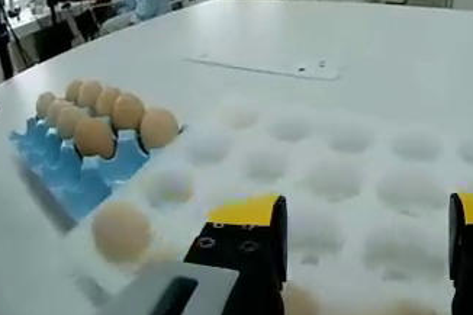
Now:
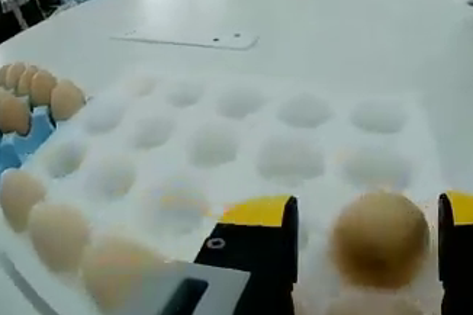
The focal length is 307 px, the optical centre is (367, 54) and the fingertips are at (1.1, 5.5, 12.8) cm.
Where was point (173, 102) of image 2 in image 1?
[278, 135]
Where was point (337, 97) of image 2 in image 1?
[441, 133]
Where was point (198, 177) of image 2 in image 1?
[323, 211]
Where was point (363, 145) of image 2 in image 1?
[472, 179]
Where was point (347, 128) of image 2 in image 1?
[457, 163]
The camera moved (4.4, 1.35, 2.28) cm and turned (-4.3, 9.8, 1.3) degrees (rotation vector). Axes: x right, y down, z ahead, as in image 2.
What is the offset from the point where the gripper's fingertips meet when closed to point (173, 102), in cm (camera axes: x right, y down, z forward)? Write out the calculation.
Same point in image 1: (278, 135)
Lens distortion: too large to triangulate
Depth ≈ 21.2 cm
Right of the camera ≈ -15.8 cm
Down from the camera ≈ 3.9 cm
Offset = (right, down, depth) - fingertips = (-15.8, 3.9, 21.2) - (1.1, 5.5, 12.8) = (-16.9, -1.6, 8.4) cm
Between the fingers? no
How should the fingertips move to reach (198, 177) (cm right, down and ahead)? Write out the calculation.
Same point in image 1: (323, 211)
Lens distortion: too large to triangulate
Depth ≈ 14.8 cm
Right of the camera ≈ -9.8 cm
Down from the camera ≈ 7.2 cm
Offset = (right, down, depth) - fingertips = (-9.8, 7.2, 14.8) - (1.1, 5.5, 12.8) = (-10.9, 1.7, 2.0) cm
Between the fingers? no
